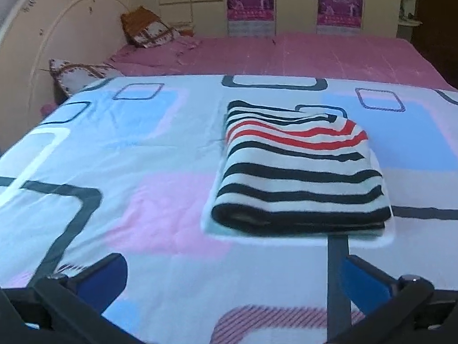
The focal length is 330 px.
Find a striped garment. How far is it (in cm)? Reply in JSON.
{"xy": [299, 172], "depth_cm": 40.6}
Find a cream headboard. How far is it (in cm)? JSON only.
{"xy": [67, 14], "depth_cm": 122.5}
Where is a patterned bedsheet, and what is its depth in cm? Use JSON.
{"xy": [120, 172], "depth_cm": 47.9}
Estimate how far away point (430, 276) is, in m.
0.313
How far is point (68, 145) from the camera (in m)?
0.542
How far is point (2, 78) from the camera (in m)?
0.901
